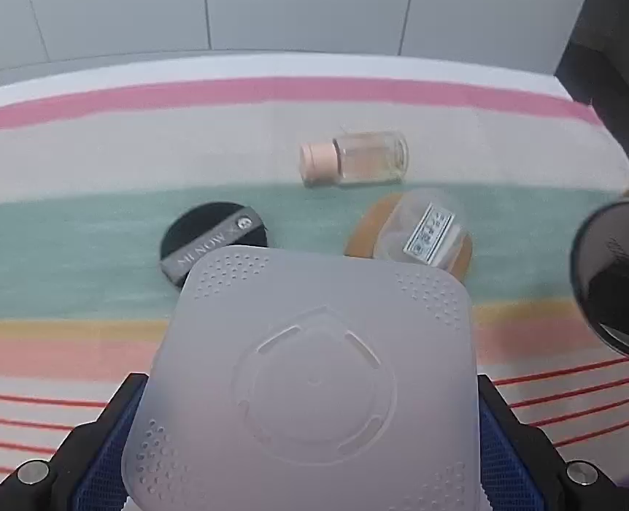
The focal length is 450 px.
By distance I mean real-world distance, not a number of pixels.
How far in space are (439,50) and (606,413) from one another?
40.26 inches

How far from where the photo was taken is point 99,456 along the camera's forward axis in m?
0.074

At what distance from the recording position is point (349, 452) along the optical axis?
90 millimetres

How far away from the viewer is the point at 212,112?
0.966ft

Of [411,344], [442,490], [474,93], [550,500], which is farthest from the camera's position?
[474,93]

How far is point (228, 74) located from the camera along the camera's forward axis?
0.322 metres

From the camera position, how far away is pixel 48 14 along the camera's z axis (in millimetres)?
871

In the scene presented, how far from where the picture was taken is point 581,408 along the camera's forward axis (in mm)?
190

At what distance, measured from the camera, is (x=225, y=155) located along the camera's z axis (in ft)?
0.885

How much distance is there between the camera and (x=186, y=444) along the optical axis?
9.0cm

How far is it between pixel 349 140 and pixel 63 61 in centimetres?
112.6

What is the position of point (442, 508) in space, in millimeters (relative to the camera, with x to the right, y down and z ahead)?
(28, 54, 82)

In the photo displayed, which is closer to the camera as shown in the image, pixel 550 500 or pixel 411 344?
pixel 550 500

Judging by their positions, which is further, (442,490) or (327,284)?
(327,284)

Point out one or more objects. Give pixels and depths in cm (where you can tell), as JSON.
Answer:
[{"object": "black powder puff", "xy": [213, 236]}, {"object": "striped cloth", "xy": [15, 250], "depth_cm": 22.0}, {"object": "small clear tub", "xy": [410, 228]}, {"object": "clear bottle", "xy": [354, 159]}, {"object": "frosted plastic box", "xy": [308, 404], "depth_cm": 9.6}]

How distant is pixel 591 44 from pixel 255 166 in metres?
1.850

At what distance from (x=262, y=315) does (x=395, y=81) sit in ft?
0.911

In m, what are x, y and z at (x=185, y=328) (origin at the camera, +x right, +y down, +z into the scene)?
(-0.032, 0.018, 0.108)
